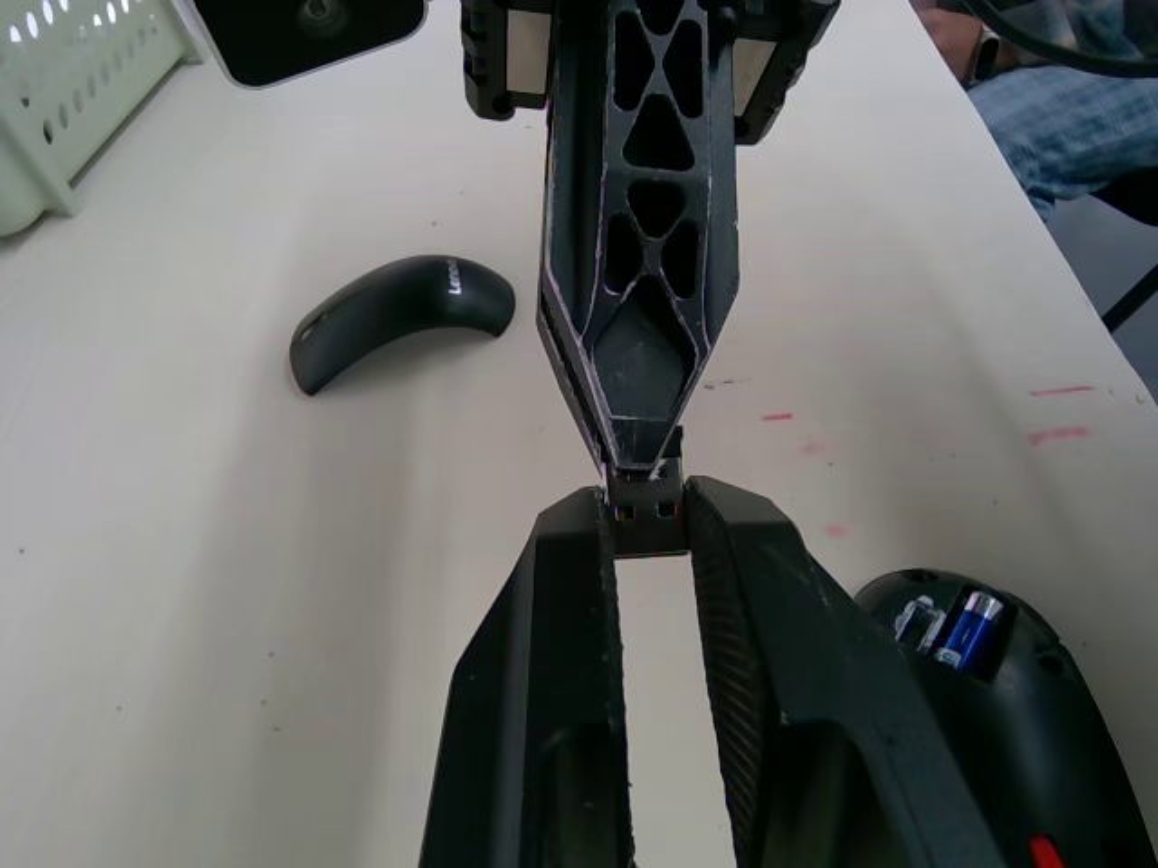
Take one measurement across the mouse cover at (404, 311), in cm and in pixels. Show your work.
True span ~ 10.9 cm
Opposite edges: (289, 348), (505, 280)
Span in the image = sqrt((505 - 289)**2 + (348 - 280)**2) = 226 px
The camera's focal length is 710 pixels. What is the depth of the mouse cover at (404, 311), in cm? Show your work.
Distance from the camera = focal length * true span / span in the image = 710 * 10.9 / 226 = 34.2 cm
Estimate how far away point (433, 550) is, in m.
0.28
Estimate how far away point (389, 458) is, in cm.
30.8
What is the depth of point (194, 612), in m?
0.28
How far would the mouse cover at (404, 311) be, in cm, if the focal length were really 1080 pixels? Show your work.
Distance from the camera = focal length * true span / span in the image = 1080 * 10.9 / 226 = 52.1 cm
